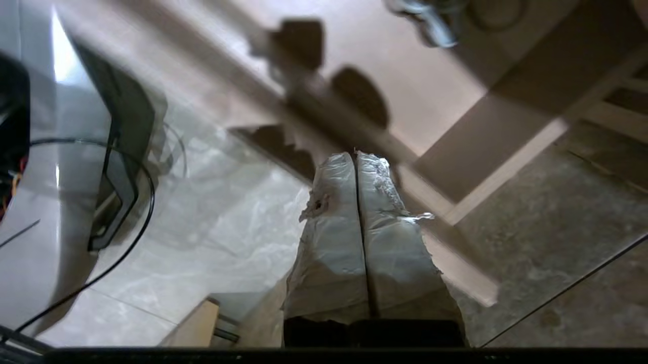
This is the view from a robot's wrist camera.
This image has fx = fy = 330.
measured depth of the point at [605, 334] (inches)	11.9
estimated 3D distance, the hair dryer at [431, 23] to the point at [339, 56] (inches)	4.0
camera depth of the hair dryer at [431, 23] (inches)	13.3
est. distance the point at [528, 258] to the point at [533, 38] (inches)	10.0
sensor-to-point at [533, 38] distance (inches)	13.5
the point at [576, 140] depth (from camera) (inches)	16.6
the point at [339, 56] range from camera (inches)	14.0
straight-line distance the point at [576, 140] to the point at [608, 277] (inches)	7.4
